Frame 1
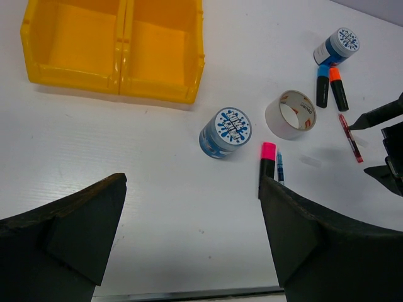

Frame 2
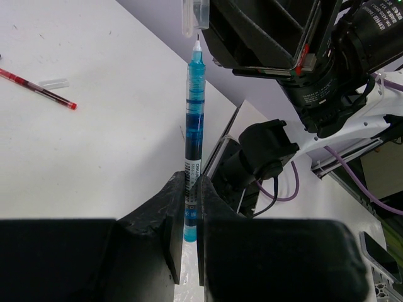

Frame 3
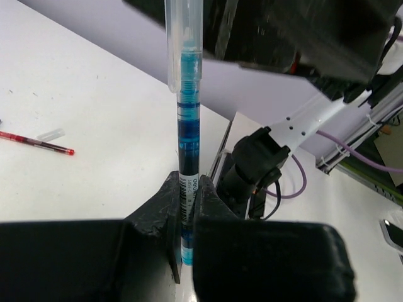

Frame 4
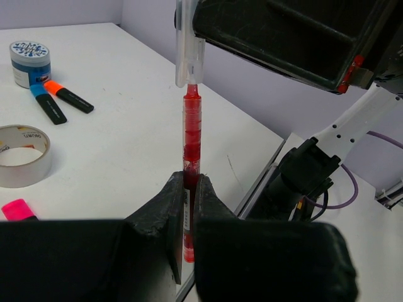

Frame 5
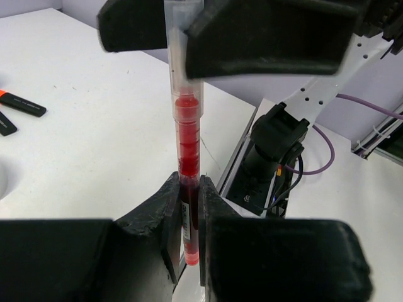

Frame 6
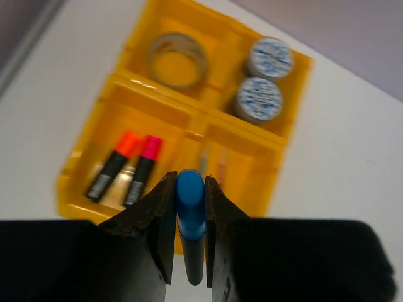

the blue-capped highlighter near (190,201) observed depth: 11.5 cm.
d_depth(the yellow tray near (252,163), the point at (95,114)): 10.7 cm.
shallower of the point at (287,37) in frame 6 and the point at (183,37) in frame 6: The point at (183,37) in frame 6.
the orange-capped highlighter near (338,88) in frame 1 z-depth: 55.9 cm.
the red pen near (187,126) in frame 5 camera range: 9.7 cm.
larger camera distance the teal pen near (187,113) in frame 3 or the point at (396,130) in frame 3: The point at (396,130) in frame 3.
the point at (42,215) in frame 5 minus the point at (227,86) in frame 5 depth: -39.9 cm.
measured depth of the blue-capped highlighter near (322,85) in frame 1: 54.6 cm.
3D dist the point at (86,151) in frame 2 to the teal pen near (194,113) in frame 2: 28.3 cm.
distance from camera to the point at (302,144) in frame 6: 42.1 cm.
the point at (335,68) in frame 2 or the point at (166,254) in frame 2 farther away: The point at (335,68) in frame 2.
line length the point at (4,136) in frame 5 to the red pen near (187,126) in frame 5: 44.4 cm.
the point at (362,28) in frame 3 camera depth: 10.1 cm.
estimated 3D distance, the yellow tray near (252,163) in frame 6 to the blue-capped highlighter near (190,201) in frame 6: 28.4 cm.
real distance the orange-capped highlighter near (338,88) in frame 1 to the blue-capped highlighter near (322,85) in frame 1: 4.5 cm.
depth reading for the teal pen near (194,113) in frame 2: 13.0 cm.
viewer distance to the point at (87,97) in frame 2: 41.2 cm.
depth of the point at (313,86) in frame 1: 55.3 cm.
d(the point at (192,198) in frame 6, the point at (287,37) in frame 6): 42.7 cm.
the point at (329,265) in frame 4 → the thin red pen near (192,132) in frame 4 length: 10.1 cm.
